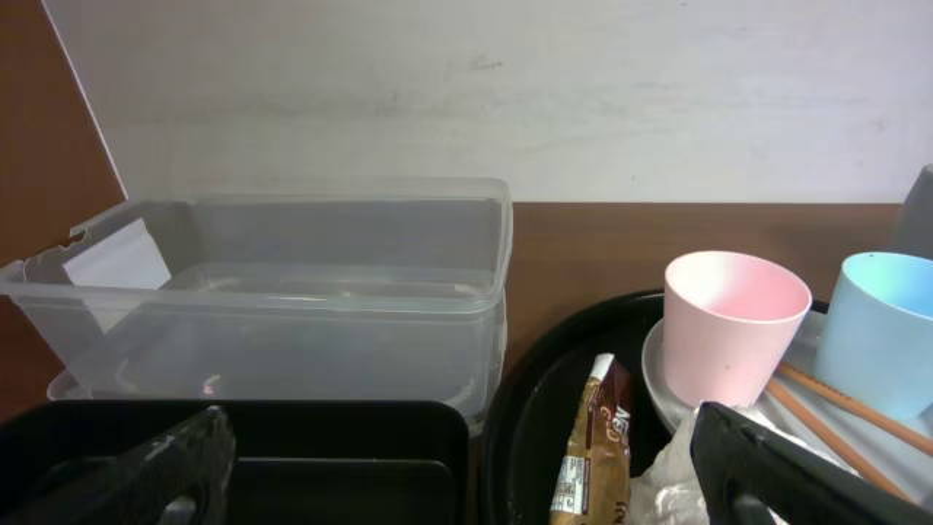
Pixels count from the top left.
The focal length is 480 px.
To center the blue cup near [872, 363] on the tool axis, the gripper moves 9.3 inches right and 3.9 inches down.
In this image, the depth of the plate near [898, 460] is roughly 10.6 inches.
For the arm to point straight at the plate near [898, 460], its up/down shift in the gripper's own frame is 5.8 inches down.
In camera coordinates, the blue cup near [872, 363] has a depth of 10.7 inches.
